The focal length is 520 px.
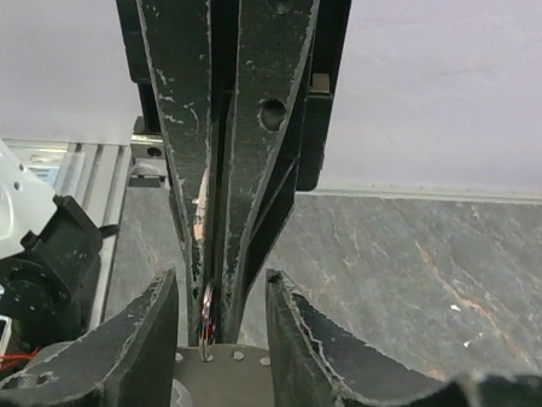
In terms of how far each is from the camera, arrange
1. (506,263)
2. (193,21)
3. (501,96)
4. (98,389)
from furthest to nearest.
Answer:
(501,96), (506,263), (193,21), (98,389)

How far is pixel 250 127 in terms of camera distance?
0.156m

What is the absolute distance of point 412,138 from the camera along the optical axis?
76.7 centimetres

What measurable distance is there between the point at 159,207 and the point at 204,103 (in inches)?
20.13

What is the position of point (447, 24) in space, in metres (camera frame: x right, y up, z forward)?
(0.211, 0.215, 0.656)

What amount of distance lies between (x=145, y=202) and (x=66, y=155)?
14.1cm

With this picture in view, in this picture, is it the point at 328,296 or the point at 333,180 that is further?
the point at 333,180

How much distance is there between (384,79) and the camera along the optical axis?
2.295 ft

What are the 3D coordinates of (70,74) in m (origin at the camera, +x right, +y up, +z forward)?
(-0.258, 0.166, 0.655)

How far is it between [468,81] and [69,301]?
572 mm

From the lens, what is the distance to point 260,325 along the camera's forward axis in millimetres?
534

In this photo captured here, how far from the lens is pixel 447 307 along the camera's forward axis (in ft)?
1.941

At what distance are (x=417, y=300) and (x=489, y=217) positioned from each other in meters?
0.199

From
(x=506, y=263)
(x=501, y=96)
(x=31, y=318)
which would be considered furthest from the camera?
(x=501, y=96)

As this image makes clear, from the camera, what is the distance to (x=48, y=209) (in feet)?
1.305

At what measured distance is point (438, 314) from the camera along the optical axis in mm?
582

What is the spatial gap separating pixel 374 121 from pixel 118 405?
71.0 cm

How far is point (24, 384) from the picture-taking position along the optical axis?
0.069m

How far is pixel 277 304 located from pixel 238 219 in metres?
0.046

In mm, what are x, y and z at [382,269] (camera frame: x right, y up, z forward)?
(128, -78, 620)

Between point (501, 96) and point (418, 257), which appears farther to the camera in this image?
point (501, 96)

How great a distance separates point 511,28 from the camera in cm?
66.5

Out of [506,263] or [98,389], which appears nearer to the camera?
[98,389]
